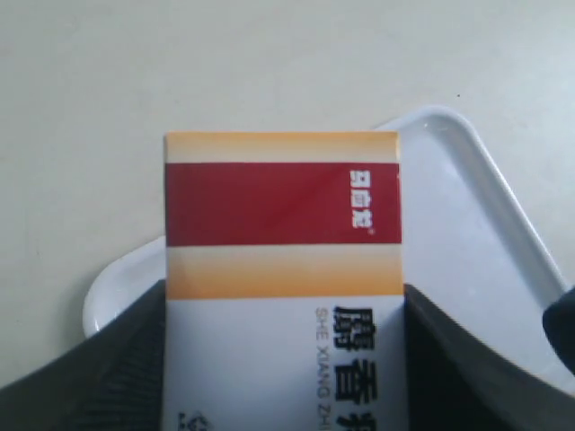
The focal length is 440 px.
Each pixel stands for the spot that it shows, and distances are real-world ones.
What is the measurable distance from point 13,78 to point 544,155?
0.340m

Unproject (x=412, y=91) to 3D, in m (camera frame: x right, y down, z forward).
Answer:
(0.086, -0.071, 0.300)

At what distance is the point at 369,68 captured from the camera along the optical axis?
0.979 feet

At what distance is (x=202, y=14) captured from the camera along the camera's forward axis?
287 mm

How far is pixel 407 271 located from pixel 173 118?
17.1cm

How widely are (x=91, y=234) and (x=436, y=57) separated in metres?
0.250

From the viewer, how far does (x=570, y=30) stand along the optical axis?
0.331 m

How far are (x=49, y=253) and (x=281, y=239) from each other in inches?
7.46

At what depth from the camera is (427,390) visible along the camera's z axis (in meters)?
0.089

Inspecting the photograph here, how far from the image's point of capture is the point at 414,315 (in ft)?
0.320

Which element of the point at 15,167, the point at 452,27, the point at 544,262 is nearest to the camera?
the point at 15,167

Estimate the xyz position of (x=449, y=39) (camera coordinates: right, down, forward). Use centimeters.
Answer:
(11.5, -11.0, 31.3)

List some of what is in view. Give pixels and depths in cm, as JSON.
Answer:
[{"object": "tray", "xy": [485, 233], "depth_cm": 28.6}, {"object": "box", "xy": [283, 224], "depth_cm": 10.4}]

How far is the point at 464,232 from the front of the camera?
283mm

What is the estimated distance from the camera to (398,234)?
10.6cm

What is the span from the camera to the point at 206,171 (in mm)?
104

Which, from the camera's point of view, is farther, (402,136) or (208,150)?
(402,136)

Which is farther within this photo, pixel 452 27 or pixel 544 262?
pixel 452 27
